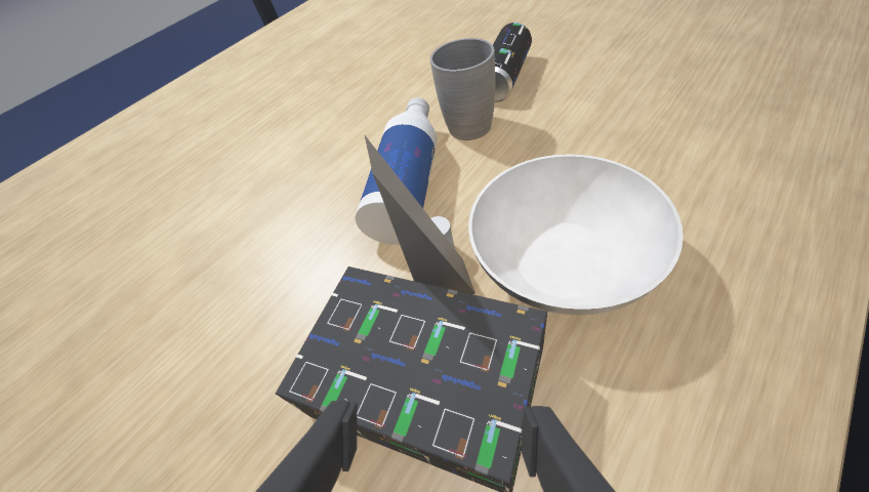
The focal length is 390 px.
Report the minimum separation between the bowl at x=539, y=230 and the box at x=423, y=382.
approx. 0.008 m
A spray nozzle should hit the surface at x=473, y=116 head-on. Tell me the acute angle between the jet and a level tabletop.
approx. 6°
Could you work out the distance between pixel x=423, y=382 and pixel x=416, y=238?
approx. 0.103 m
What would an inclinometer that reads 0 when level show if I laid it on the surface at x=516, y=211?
approx. 46°
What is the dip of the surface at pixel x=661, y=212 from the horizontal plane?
approx. 72°
